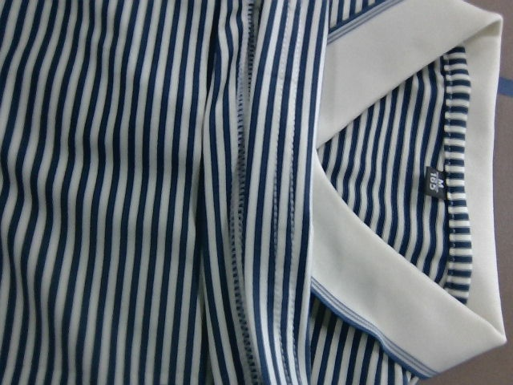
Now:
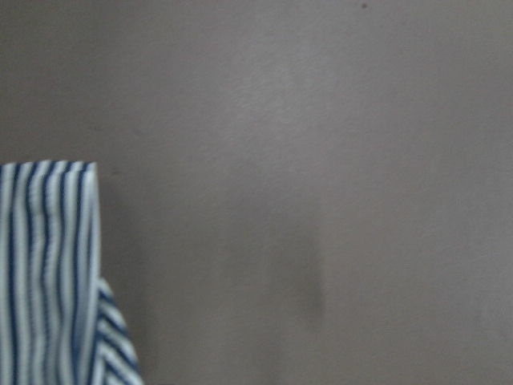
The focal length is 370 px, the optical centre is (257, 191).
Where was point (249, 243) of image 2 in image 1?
out of view
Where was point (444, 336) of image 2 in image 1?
out of view
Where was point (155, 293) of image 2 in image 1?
out of view
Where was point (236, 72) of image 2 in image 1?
out of view
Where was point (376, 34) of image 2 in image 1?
out of view
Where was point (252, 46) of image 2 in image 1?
out of view
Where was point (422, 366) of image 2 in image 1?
out of view
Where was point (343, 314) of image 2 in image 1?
out of view
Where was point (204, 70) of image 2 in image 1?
out of view
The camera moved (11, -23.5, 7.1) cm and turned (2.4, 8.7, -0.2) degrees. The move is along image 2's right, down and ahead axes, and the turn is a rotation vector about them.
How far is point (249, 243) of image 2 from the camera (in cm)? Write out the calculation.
Match in image 1: out of view, so can't triangulate
Estimated depth ~ 18.4 cm
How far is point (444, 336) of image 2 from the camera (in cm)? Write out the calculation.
Match in image 1: out of view, so can't triangulate
Estimated depth ~ 21.2 cm
